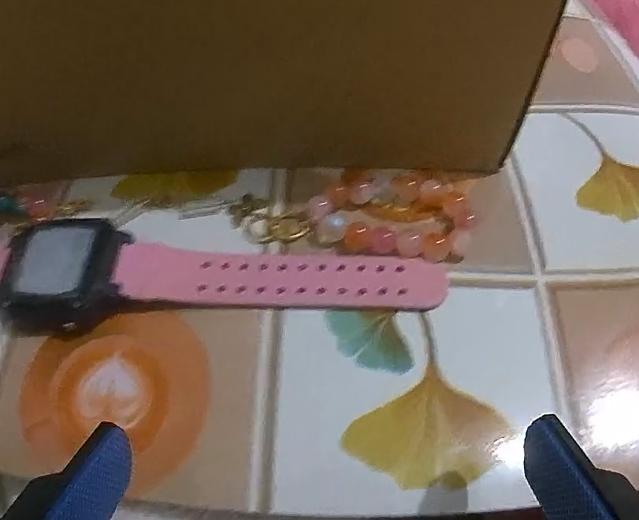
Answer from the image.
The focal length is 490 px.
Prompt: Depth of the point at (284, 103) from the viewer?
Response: about 16.3cm

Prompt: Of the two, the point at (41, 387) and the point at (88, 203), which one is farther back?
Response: the point at (88, 203)

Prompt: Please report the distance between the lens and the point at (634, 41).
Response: about 28.9cm

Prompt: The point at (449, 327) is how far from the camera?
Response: about 15.1cm

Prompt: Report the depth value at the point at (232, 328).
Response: about 15.1cm

